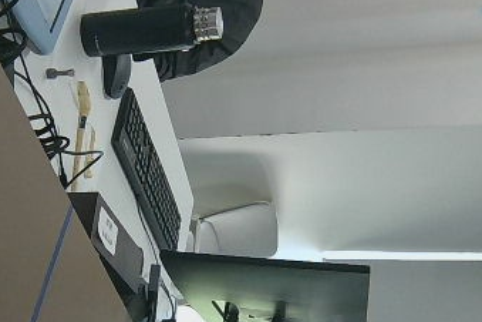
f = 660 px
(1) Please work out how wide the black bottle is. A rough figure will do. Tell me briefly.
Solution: 0.07 meters or so.
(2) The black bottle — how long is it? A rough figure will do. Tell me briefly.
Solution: About 0.23 meters, I think.
